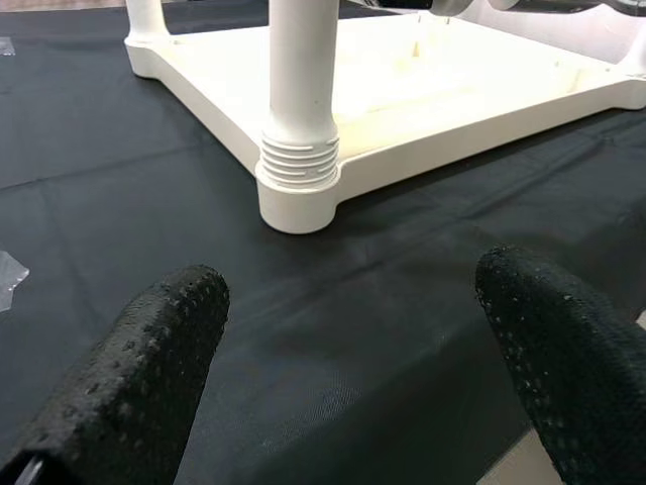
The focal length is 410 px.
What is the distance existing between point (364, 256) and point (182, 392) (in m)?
0.180

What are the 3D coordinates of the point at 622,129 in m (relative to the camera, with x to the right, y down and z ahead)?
(0.302, -0.116, 0.416)

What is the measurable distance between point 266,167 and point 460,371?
0.487 feet

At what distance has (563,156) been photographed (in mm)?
366

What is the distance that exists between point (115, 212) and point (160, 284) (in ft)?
0.683

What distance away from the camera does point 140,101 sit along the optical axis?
1.286 feet

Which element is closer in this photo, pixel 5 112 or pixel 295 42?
pixel 295 42

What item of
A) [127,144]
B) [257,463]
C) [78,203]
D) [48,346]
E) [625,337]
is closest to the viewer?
[625,337]

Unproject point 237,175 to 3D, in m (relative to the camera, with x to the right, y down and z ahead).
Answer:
(-0.066, -0.051, 0.306)

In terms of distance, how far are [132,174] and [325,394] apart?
0.217 metres

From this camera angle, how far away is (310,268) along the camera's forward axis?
0.771 feet

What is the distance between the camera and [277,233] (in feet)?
0.839

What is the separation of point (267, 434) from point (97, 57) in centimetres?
49.5

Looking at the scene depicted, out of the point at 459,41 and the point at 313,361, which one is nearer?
the point at 313,361

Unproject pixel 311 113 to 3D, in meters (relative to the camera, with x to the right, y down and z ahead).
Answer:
(-0.008, -0.068, 0.215)

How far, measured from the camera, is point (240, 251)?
0.242 metres

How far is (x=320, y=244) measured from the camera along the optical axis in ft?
0.825

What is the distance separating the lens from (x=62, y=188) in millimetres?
276

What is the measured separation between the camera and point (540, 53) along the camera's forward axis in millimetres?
520

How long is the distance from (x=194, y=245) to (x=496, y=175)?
23.9cm

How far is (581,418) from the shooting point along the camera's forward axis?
0.066 metres

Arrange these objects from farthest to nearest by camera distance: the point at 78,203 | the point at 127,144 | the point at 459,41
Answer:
the point at 459,41 > the point at 127,144 > the point at 78,203

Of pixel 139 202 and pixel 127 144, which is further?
pixel 127 144
